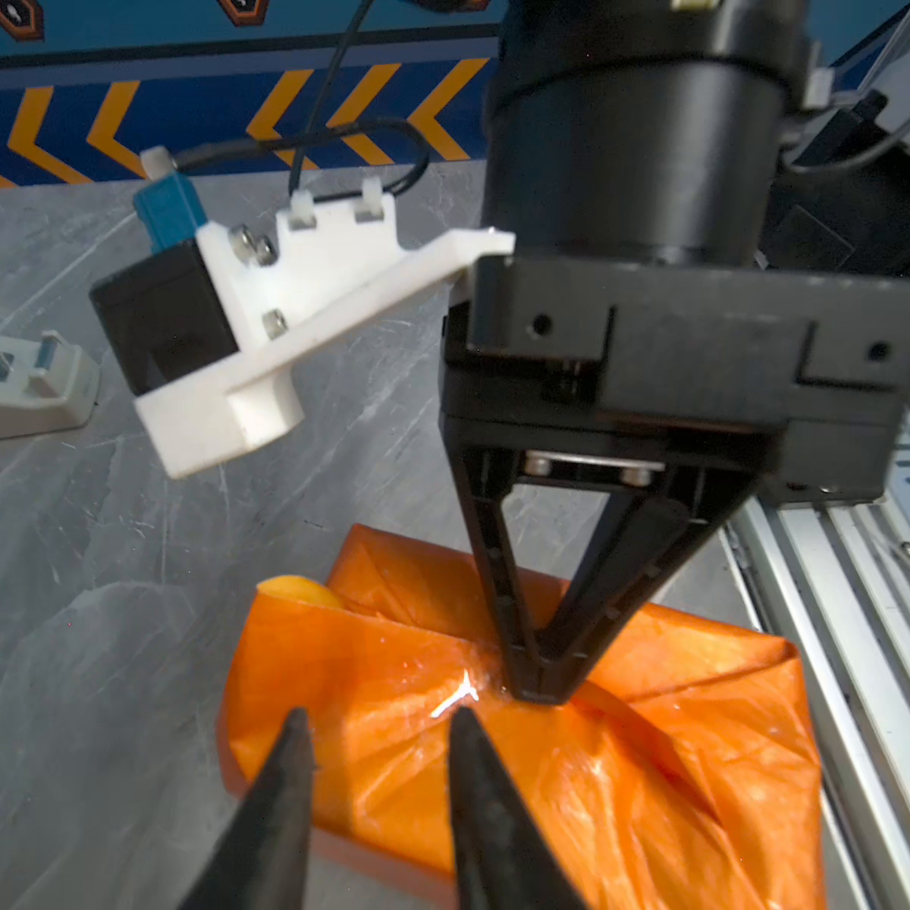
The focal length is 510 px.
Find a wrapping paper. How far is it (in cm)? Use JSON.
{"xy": [666, 775], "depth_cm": 12.9}
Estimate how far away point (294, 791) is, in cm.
7.2
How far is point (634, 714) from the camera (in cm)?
13.3
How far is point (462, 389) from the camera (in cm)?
10.5
